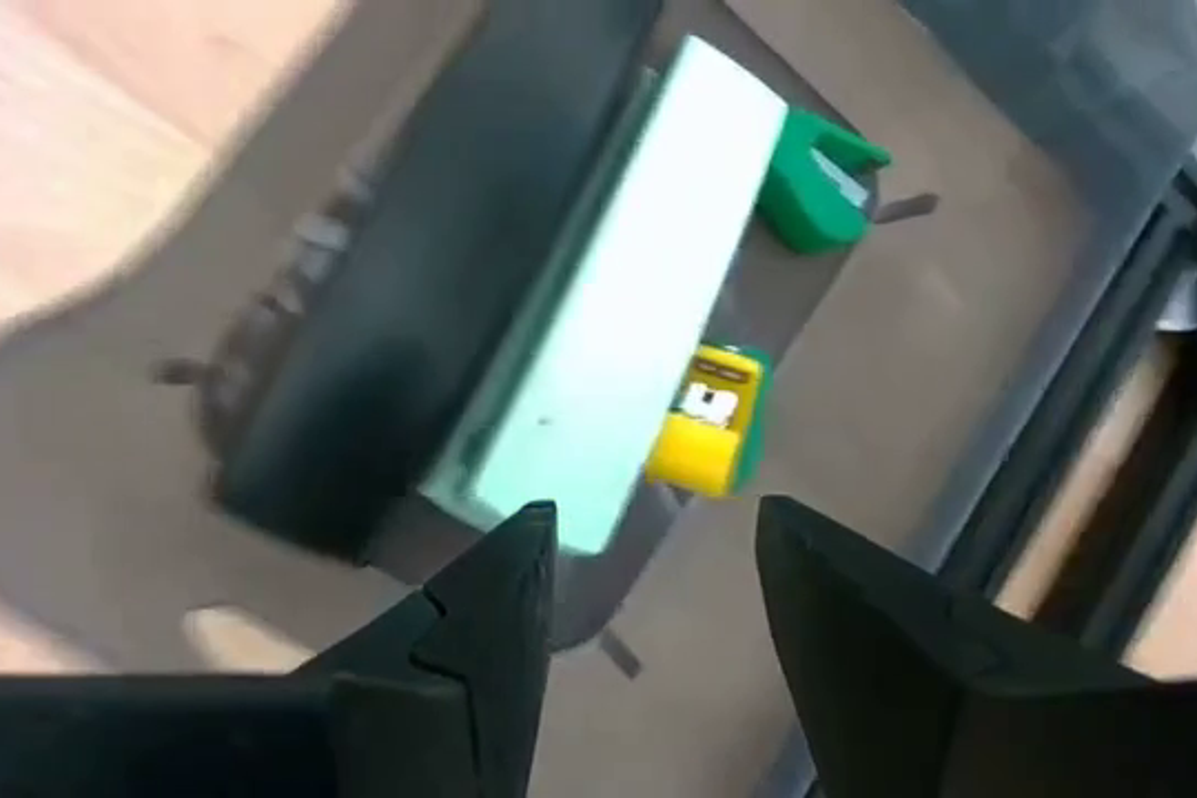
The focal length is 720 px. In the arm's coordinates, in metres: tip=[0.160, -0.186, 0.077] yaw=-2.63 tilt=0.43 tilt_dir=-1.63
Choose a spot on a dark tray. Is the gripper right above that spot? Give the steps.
Dark tray: at (74, 464)
Going straight down, the gripper lands at: (615, 505)
Gap right in the picture ~ -0.109 m
Gap up in the picture ~ 0.005 m
Picture right, in the arm's axes = (cos(yaw), sin(yaw)) = (cos(-2.63), sin(-2.63)) = (-0.872, -0.490)
Picture up, in the arm's axes = (-sin(yaw), cos(yaw)) = (0.490, -0.872)
Move = gap right * picture right + gap up * picture up = -0.109 * (-0.872, -0.490) + 0.005 * (0.490, -0.872) = (0.097, 0.049) m
Target = tip + move = (0.160, -0.186) + (0.097, 0.049) = (0.257, -0.137) m
Length of the move = sqrt(0.097**2 + 0.049**2) = 0.109 m
Lined up (within 0.02 m)? 0.109 >= 0.02, so no
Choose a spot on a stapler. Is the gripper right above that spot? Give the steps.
Stapler: at (428, 289)
Going straight down, the gripper lands at: (615, 505)
Gap right in the picture ~ -0.033 m
Gap up in the picture ~ 0.038 m
Picture right, in the arm's axes = (cos(yaw), sin(yaw)) = (cos(-2.63), sin(-2.63)) = (-0.872, -0.490)
Picture up, in the arm's axes = (-sin(yaw), cos(yaw)) = (0.490, -0.872)
Move = gap right * picture right + gap up * picture up = -0.033 * (-0.872, -0.490) + 0.038 * (0.490, -0.872) = (0.047, -0.017) m
Target = tip + move = (0.160, -0.186) + (0.047, -0.017) = (0.207, -0.203) m
Length of the move = sqrt(0.047**2 + (-0.017)**2) = 0.050 m
Lined up (within 0.02 m)? 0.050 >= 0.02, so no
